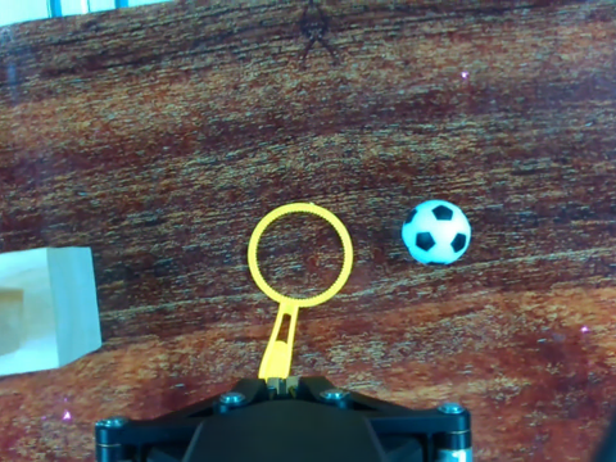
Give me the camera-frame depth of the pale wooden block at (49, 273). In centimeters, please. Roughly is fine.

I'd say 27 centimeters.

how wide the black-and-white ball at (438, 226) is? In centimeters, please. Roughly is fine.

Best guess: 3 centimeters.

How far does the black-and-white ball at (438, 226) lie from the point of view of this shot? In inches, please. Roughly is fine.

11 inches from the camera.

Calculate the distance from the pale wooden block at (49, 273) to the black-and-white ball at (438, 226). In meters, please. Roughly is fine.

~0.19 meters

